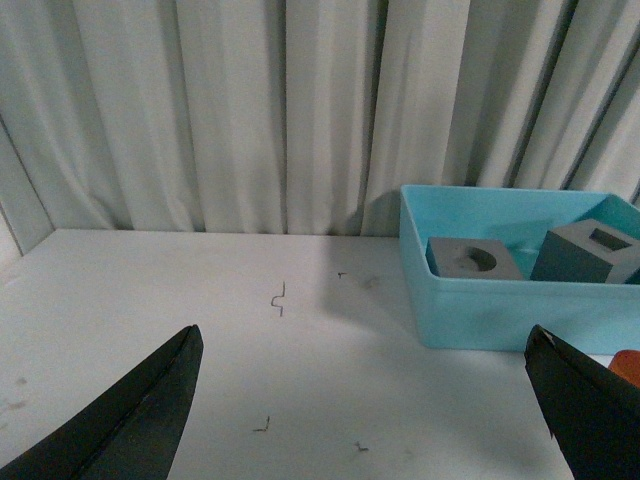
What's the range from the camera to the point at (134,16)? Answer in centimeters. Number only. 48.1
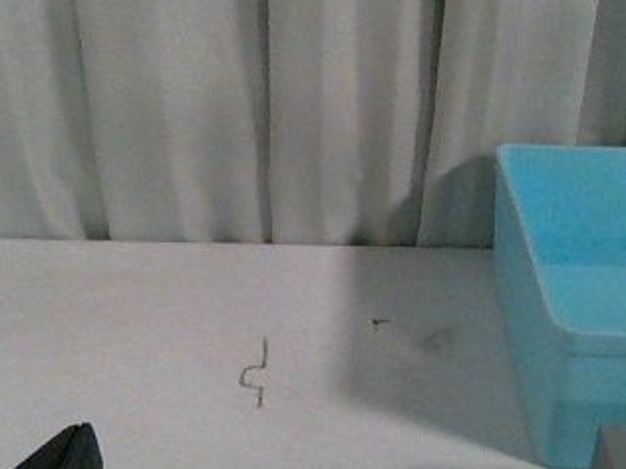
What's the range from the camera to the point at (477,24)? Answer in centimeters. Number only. 54.6
